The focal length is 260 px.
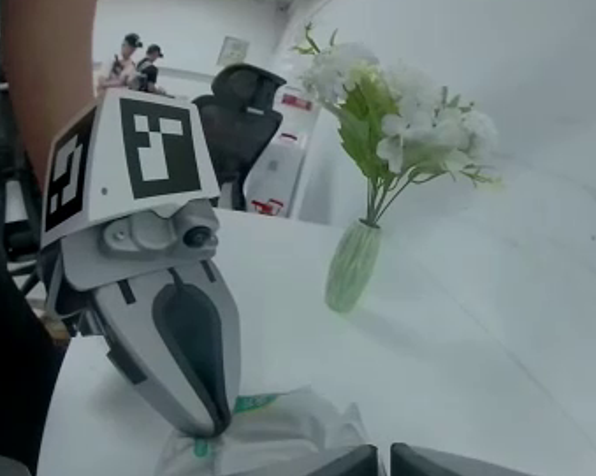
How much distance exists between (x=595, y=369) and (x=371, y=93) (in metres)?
0.480

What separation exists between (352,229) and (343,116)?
0.139m

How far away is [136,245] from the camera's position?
6.04 inches

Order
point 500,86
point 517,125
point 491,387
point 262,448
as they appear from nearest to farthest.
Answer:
point 262,448, point 491,387, point 517,125, point 500,86

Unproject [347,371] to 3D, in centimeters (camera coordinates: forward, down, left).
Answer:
(27.3, 15.0, -5.1)

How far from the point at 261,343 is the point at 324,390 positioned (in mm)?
93

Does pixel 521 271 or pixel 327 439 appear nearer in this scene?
pixel 327 439

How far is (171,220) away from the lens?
17.4cm

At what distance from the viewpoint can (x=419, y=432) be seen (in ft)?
0.656

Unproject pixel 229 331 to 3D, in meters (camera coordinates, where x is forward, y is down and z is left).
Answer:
(0.191, 0.065, 0.052)

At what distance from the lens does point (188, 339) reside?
0.585 feet

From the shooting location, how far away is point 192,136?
0.183 m

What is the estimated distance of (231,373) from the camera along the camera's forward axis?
17.1cm

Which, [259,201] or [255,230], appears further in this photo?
[259,201]

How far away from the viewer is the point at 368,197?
354 mm

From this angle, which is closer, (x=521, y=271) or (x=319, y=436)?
(x=319, y=436)

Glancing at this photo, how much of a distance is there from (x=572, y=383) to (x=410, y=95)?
469mm

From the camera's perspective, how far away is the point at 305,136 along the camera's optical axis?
1.819 m

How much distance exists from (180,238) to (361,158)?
24.9 cm

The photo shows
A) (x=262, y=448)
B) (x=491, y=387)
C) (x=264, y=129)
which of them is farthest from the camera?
(x=264, y=129)

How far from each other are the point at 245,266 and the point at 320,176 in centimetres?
117.1

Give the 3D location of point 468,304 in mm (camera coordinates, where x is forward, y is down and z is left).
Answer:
(464, 127, -350)

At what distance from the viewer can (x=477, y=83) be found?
555mm
